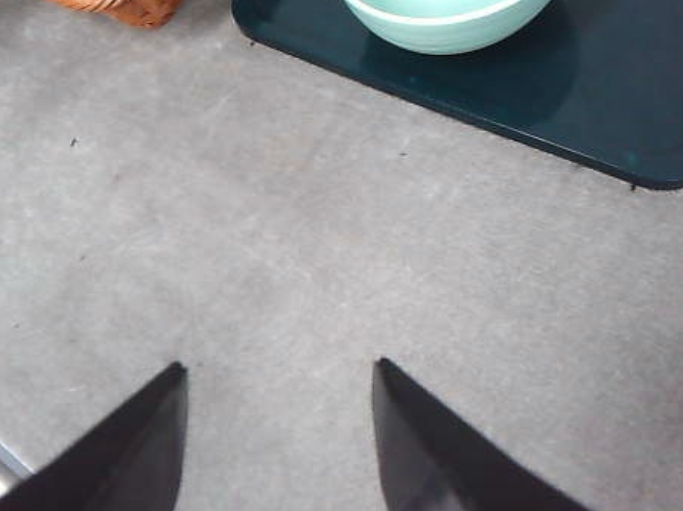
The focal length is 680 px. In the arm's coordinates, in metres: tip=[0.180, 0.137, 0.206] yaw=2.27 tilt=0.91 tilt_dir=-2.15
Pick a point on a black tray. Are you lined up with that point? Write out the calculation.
Black tray: pixel (627, 79)
Going straight down, the gripper lands at: (435, 496)
Offset right in the image ≈ 0.108 m
Offset up in the image ≈ 0.177 m
Image right, in the arm's axes = (cos(yaw), sin(yaw)) = (cos(2.27), sin(2.27)) = (-0.644, 0.765)
Image up, in the arm's axes = (-sin(yaw), cos(yaw)) = (-0.765, -0.644)
Move = offset right * image right + offset up * image up = 0.108 * (-0.644, 0.765) + 0.177 * (-0.765, -0.644) = (-0.205, -0.031) m
Target = tip + move = (0.180, 0.137) + (-0.205, -0.031) = (-0.025, 0.106) m
Distance to move = sqrt((-0.205)^2 + (-0.031)^2) = 0.207 m
Lined up (within 0.02 m)? 0.207 >= 0.02, so no
